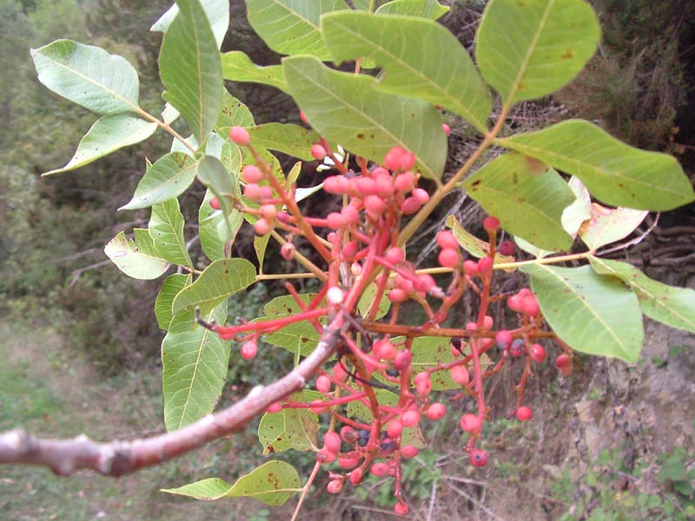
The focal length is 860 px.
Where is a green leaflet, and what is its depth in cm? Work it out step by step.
Position in the image: (413, 60)
Opposite edges: (326, 15), (491, 102)
Span in pixels = sqrt((491 - 326)**2 + (102 - 15)**2) = 187 px
Real span ~ 4.8 cm
Distance = focal length * real span / span in pixels = 860 * 4.8 / 187 = 22.1 cm
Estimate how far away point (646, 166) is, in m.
0.223
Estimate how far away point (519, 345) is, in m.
0.261
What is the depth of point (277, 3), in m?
0.281
